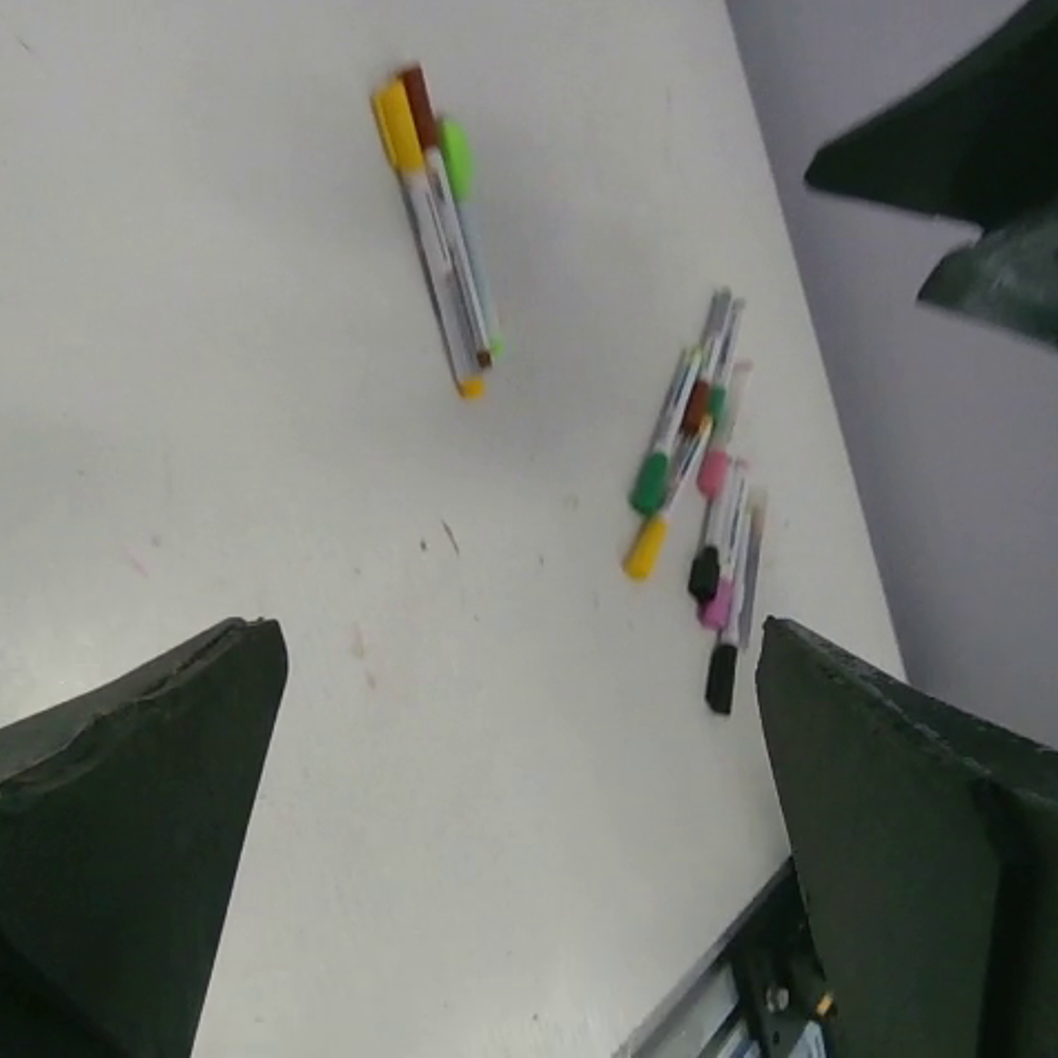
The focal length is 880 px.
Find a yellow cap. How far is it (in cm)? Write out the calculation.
Pixel: (390, 101)
Edges: (387, 88), (409, 172)
Apparent span = √((409 - 387)² + (172 - 88)²) = 87 px
True span ≈ 3.6 cm
Depth = focal length · true span / apparent span = 880 · 3.6 / 87 = 36.4 cm
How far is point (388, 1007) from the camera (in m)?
0.292
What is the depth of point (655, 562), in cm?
47.4
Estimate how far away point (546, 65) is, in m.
0.495
